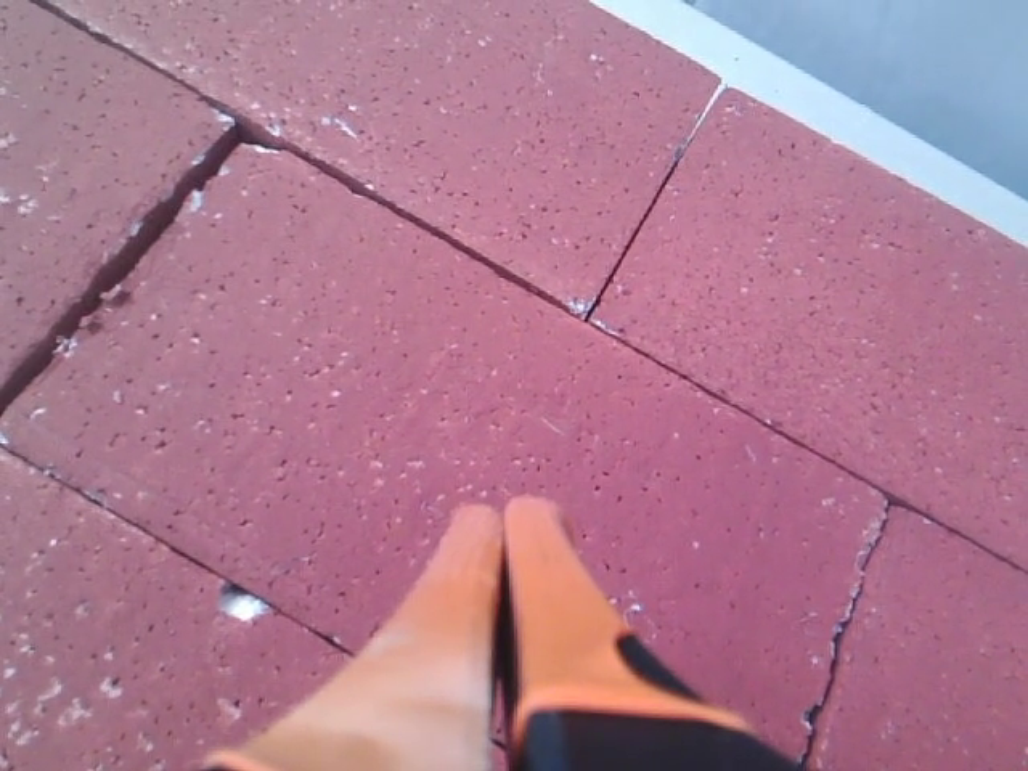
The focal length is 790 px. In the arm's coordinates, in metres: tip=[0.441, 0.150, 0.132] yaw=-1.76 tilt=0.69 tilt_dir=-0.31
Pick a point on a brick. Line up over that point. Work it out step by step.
Brick: at (808, 285)
Where the gripper would land: (462, 588)
Error right in the picture: about 0.115 m
Error up in the picture: about 0.102 m
Picture right, in the arm's axes = (cos(yaw), sin(yaw)) = (cos(-1.76), sin(-1.76)) = (-0.188, -0.982)
Picture up, in the arm's axes = (-sin(yaw), cos(yaw)) = (0.982, -0.188)
Move = error right * picture right + error up * picture up = 0.115 * (-0.188, -0.982) + 0.102 * (0.982, -0.188) = (0.079, -0.132) m
New position = tip + move = (0.441, 0.150) + (0.079, -0.132) = (0.520, 0.018) m
Distance to move = sqrt(0.079^2 + (-0.132)^2) = 0.154 m
Lined up before moving (within 0.02 m)? 0.154 >= 0.02, so no
